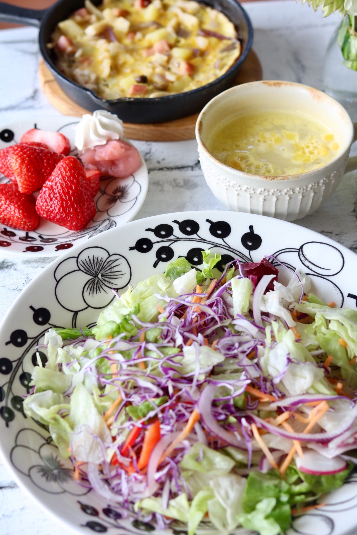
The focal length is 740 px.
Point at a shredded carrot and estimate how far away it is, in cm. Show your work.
Location: (307, 429)
Opposite edges: (280, 472), (326, 401)
Span in pixels = sqrt((326 - 280)**2 + (472 - 401)**2) = 85 px
Real span ~ 4.1 cm
Depth = focal length * real span / span in pixels = 740 * 4.1 / 85 = 35.7 cm
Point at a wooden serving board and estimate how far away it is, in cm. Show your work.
Location: (145, 129)
Opposite edges: (52, 105), (260, 79)
Span in pixels = sqrt((260 - 52)**2 + (105 - 79)**2) = 210 px
Real span ~ 15.7 cm
Depth = focal length * real span / span in pixels = 740 * 15.7 / 210 = 55.3 cm
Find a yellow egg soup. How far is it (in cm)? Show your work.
Location: (274, 143)
Opposite edges: (209, 143), (338, 144)
Span in pixels = sqrt((338 - 209)**2 + (144 - 143)**2) = 129 px
Real span ~ 8.2 cm
Depth = focal length * real span / span in pixels = 740 * 8.2 / 129 = 47.0 cm
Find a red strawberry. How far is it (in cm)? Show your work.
Location: (67, 196)
Opposite edges: (66, 157), (69, 229)
Span in pixels = sqrt((69 - 66)**2 + (229 - 157)**2) = 72 px
Real span ~ 4.6 cm
Depth = focal length * real span / span in pixels = 740 * 4.6 / 72 = 47.3 cm
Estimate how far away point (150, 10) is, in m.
0.606
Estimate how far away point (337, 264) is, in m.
0.410
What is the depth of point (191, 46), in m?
0.587
